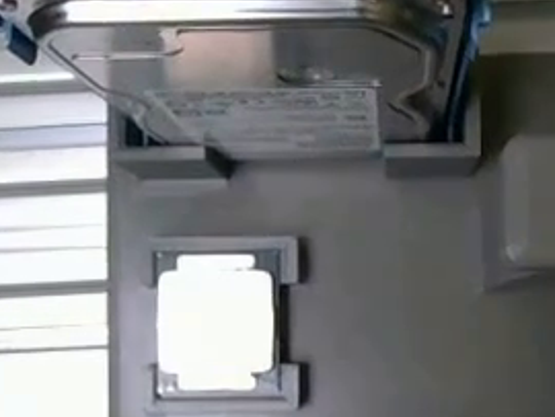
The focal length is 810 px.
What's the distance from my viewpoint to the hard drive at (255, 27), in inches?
The depth is 7.1in.
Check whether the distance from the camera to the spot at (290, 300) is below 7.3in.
no
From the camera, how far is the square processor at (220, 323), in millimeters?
300mm, roughly.
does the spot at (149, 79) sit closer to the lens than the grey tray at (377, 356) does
yes
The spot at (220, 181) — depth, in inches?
12.6in or so.
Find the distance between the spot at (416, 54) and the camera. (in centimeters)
Close to 19.1cm.
